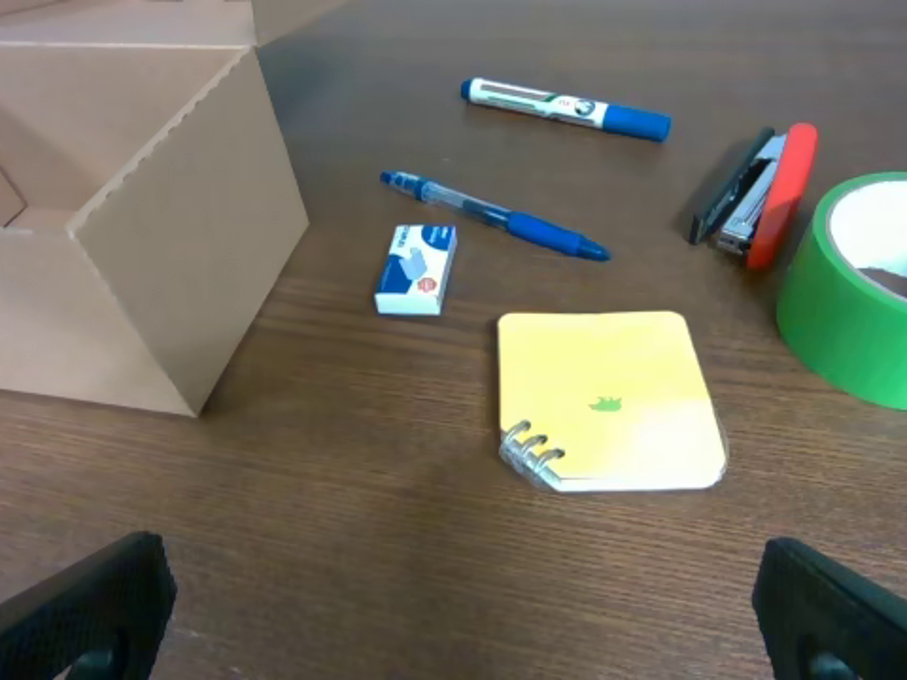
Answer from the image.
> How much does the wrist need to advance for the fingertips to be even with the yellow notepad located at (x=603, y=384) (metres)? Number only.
0.14
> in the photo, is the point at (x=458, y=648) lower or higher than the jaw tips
Lower.
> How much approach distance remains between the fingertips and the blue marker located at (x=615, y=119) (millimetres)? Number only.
325
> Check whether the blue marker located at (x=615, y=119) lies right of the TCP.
Yes.
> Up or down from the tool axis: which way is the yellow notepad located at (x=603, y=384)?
down
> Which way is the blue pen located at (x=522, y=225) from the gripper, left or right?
right
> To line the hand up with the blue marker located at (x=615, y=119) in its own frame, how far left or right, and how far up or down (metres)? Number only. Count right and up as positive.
+0.09, +0.04
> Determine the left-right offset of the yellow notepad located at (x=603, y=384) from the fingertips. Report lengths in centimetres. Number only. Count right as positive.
+5
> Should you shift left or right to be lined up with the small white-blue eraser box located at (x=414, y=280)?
left
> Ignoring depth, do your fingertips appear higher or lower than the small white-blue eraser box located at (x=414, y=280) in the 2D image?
Lower.
